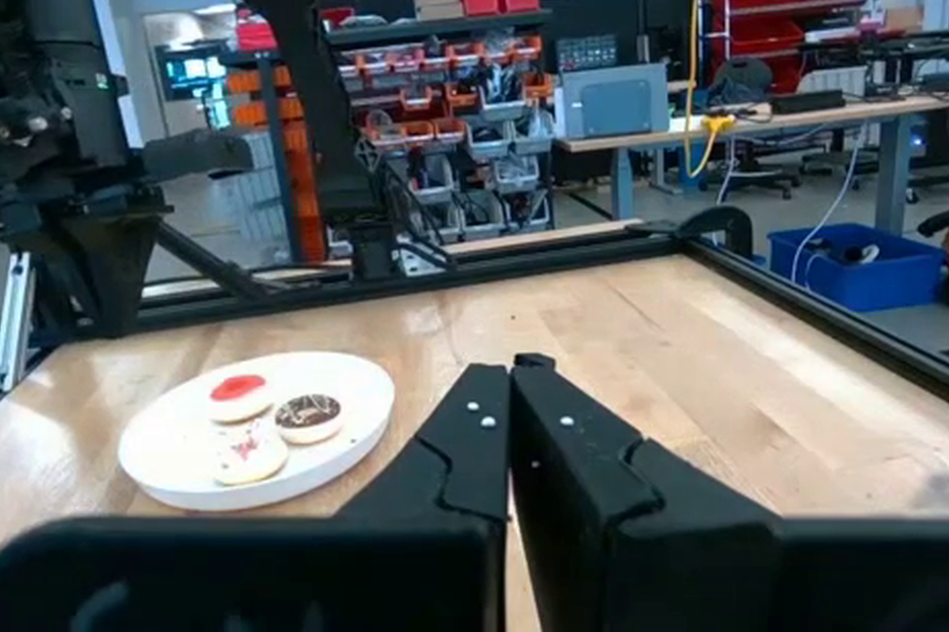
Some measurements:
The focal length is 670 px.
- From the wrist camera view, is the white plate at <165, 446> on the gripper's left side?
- yep
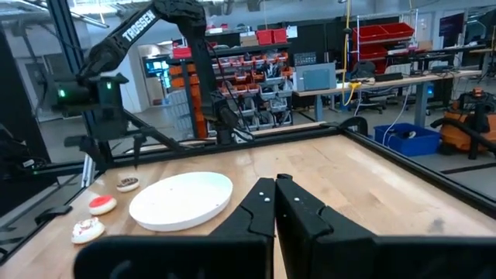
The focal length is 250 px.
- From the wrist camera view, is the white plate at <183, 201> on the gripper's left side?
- yep
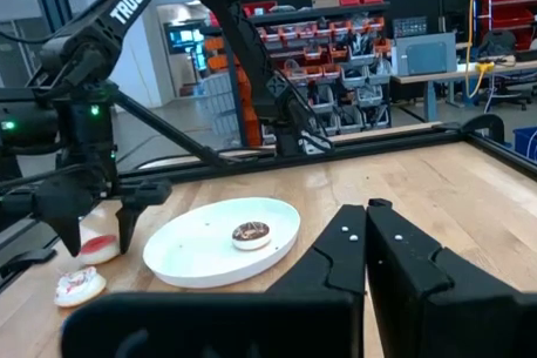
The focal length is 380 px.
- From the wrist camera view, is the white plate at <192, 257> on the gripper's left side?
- yep
